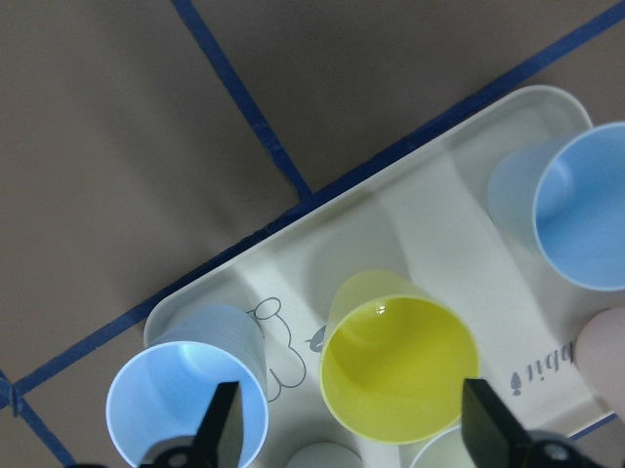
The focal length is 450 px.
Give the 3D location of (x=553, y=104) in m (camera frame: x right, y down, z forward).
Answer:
(0.142, -0.078, 0.270)

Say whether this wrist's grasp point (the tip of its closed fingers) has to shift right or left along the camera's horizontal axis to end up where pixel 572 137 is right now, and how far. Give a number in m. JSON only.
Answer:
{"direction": "right", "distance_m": 0.101}

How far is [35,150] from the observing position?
0.277m

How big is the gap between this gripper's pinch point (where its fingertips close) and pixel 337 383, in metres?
0.083

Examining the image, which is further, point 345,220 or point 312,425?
point 312,425

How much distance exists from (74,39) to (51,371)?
0.212m

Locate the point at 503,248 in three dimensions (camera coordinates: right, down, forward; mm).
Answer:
(120, 8, 289)

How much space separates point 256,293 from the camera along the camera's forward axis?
0.292 metres

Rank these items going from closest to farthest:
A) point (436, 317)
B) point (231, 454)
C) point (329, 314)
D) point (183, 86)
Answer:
1. point (231, 454)
2. point (436, 317)
3. point (183, 86)
4. point (329, 314)

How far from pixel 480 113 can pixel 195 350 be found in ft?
0.752

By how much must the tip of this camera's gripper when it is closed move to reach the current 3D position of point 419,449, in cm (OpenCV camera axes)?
(3.9, 4.8, 6.3)

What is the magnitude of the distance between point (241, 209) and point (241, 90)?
0.072 meters

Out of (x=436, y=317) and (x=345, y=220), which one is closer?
(x=436, y=317)

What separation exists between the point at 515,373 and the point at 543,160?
0.537 ft

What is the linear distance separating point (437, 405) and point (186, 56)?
9.50 inches

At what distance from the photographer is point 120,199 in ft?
0.928

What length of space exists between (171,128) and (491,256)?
0.216 metres

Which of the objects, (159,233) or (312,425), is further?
(312,425)

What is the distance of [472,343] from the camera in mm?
213

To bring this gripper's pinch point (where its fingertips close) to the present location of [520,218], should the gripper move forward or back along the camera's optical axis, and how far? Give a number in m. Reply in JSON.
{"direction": "forward", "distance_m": 0.054}

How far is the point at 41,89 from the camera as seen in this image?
27.0cm

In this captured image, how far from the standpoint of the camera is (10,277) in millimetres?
290

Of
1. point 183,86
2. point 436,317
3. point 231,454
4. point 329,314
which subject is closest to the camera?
point 231,454

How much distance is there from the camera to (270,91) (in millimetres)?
273

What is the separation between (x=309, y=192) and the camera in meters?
0.284

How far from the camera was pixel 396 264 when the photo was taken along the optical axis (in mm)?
291

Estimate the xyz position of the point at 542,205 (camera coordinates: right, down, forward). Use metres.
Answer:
(0.140, -0.019, 0.279)
